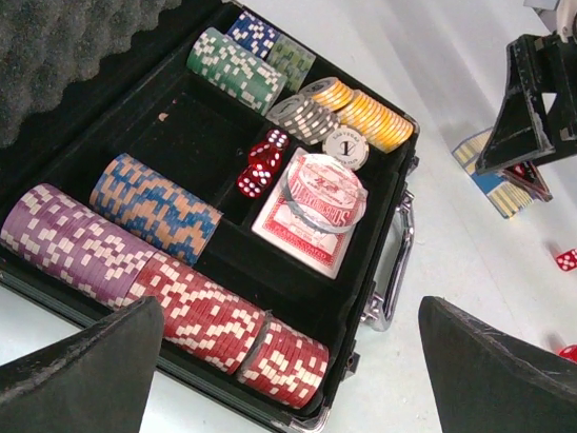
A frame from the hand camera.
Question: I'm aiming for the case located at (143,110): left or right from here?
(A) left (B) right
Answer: (A) left

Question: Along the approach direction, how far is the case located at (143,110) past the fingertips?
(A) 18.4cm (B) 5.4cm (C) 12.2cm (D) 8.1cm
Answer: (A) 18.4cm

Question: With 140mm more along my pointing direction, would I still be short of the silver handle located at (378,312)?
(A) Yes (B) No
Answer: (B) No

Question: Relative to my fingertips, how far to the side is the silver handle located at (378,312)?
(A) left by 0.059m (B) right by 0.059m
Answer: (B) right by 0.059m

